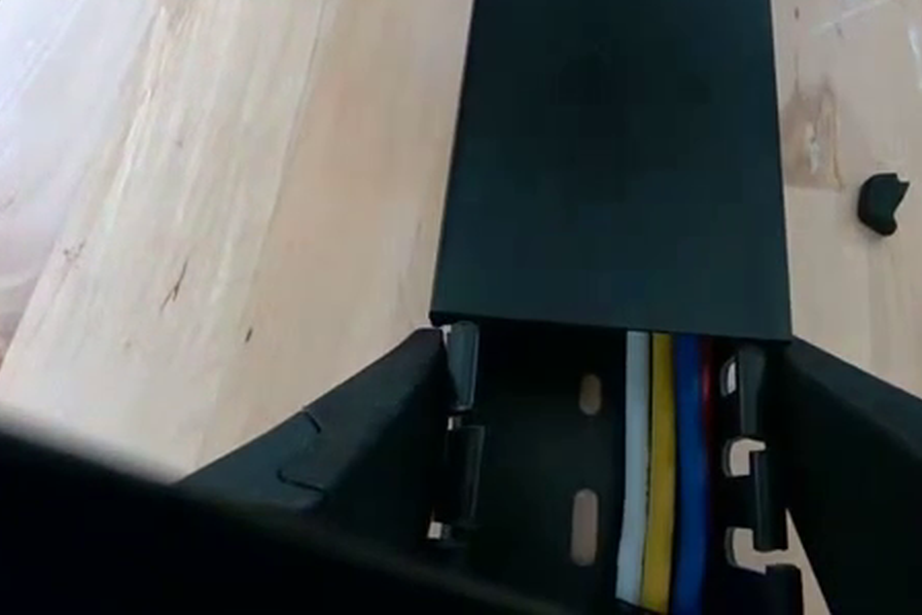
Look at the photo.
What is the depth gap between the gripper fingertips and the small black scrap seen at (881, 196), along the approach direction only? In millimeters, please.
=> Roughly 51 mm.
How long is a straight line from the fingertips to the black lid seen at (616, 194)? In millimeters, please.
=> The black lid is 30 mm away.
Follow the gripper's pointing line: does it get within 29 mm of the small black scrap seen at (881, 196)?
=> no
